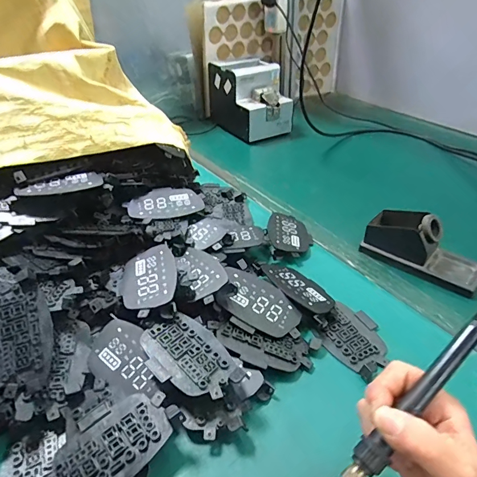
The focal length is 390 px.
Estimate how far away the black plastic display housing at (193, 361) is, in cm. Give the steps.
Endpoints: (155, 324), (219, 398)
Actual size ~ 9.3 cm
Size in pixels = sqrt((219 - 155)**2 + (398 - 324)**2) = 98 px
Distance = focal length * actual size / size in pixels = 390 * 9.3 / 98 = 37.0 cm
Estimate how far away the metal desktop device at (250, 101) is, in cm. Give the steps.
Endpoints: (209, 101), (293, 101)
Actual size ~ 20.0 cm
Size in pixels = 293 - 209 = 84 px
Distance = focal length * actual size / size in pixels = 390 * 20.0 / 84 = 92.9 cm
